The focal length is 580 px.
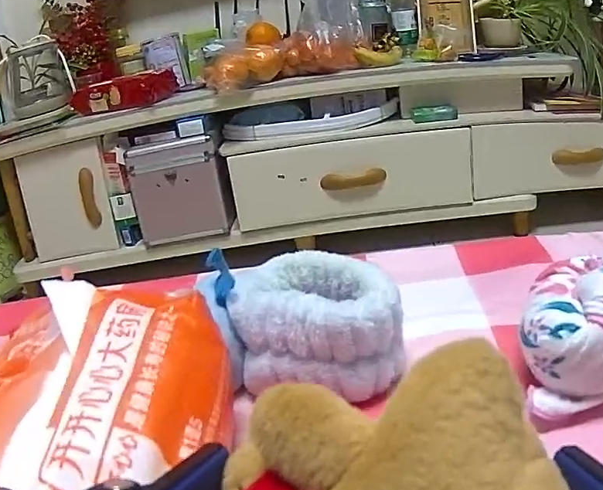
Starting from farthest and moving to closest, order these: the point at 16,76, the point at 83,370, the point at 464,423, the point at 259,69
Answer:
the point at 16,76 → the point at 259,69 → the point at 83,370 → the point at 464,423

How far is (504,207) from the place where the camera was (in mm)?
1205

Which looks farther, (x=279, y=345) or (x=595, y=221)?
(x=595, y=221)

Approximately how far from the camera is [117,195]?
49.25 inches

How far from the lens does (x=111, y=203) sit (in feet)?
4.125

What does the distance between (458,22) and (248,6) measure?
507 millimetres

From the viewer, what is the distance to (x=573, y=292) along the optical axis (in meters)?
0.191

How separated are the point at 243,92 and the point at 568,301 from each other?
1.040 m

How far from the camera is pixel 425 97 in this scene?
1183mm

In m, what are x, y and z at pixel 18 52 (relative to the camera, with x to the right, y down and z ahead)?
(-0.706, -0.484, 1.245)

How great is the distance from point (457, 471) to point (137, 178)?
119.0 cm

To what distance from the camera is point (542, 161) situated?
3.856 feet

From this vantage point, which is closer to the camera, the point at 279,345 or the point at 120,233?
the point at 279,345

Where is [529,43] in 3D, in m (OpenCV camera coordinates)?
(0.506, -0.483, 1.209)

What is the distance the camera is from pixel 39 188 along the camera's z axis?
4.090 feet

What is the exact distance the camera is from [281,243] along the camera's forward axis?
4.342 feet

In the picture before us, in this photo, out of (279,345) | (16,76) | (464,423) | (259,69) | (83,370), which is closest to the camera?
(464,423)

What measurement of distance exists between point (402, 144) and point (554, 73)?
0.370 metres

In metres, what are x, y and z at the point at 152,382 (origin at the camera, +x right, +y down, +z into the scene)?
(-0.040, 0.035, 0.147)

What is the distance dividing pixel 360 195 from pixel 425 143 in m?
0.176

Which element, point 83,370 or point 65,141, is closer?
point 83,370

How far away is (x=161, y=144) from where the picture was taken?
1180mm

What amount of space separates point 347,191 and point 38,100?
79.2 cm
